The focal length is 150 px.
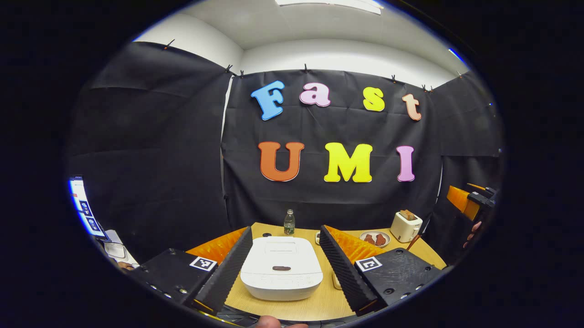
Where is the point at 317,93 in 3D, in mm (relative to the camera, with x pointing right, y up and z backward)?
(195, 583, -900)

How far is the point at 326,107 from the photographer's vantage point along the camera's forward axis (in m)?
0.909

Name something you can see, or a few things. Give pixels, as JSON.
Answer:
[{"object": "table", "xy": [319, 305]}, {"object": "rice cooker", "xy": [281, 268]}]

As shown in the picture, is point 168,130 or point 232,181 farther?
point 232,181

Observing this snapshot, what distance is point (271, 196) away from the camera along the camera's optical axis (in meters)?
0.964

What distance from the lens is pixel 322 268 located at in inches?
17.62

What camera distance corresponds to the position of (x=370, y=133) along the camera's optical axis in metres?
0.875

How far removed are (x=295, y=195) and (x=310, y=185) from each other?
0.125 meters

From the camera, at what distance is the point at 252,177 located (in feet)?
3.241

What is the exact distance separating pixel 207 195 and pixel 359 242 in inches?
40.03

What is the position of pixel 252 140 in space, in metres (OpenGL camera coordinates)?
(-0.269, 0.200, -1.002)

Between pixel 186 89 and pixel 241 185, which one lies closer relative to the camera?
pixel 186 89

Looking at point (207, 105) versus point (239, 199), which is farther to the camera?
point (239, 199)

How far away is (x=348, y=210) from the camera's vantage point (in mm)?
884

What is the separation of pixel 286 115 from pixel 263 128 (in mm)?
188

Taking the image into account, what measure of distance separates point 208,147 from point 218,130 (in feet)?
0.545

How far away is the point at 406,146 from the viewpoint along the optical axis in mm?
795

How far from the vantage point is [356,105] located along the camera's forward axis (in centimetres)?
87.6
